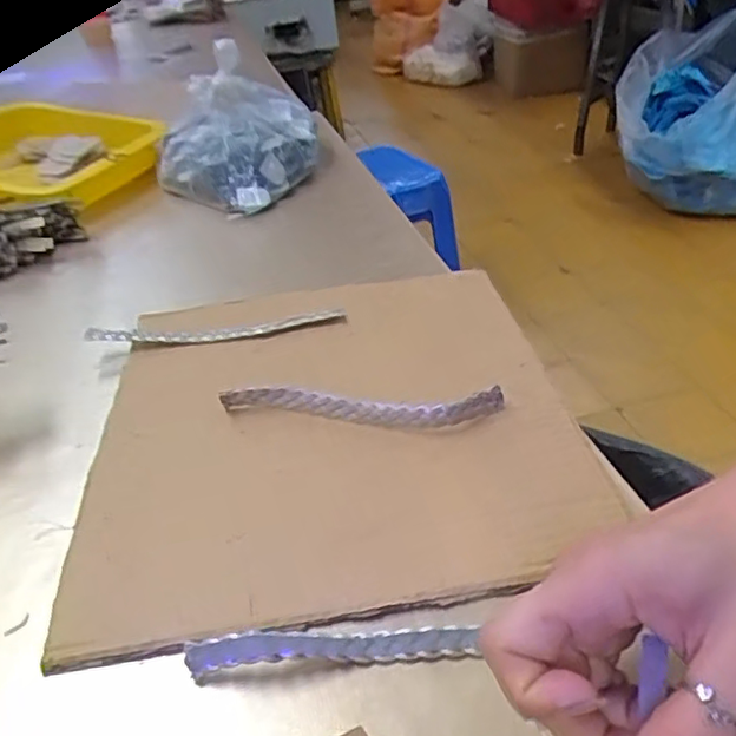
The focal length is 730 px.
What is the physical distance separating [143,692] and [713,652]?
218 millimetres

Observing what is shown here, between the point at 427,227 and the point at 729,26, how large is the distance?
121.6cm

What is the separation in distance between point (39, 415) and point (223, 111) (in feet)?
1.323

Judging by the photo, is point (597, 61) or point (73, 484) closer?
point (73, 484)

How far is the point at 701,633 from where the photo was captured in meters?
0.225

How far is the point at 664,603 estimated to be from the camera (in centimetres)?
22.2

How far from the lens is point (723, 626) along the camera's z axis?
21.9 centimetres

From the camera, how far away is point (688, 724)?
0.215 meters

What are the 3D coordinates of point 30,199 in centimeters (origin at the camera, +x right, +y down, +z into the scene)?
(-30.1, -15.0, 65.0)

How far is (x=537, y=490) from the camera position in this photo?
1.179ft

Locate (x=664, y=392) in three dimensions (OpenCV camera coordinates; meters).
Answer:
(0.617, 0.050, 1.517)

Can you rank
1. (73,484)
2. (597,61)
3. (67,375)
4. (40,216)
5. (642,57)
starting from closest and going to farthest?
(73,484)
(67,375)
(40,216)
(642,57)
(597,61)

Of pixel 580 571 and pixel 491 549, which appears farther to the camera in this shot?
pixel 491 549

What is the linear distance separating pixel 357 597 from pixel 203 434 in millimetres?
145

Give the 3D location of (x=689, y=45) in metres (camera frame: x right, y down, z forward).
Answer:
(0.930, -0.934, 2.110)

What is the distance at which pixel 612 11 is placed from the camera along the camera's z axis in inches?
88.35

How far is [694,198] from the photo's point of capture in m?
1.977

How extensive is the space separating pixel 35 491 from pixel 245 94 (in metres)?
0.468

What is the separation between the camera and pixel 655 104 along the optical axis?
2112 mm

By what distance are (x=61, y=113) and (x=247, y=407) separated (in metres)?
0.601

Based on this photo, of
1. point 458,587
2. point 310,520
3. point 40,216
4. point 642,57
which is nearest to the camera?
point 458,587

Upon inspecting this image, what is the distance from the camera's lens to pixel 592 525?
0.339 metres

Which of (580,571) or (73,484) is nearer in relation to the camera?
(580,571)
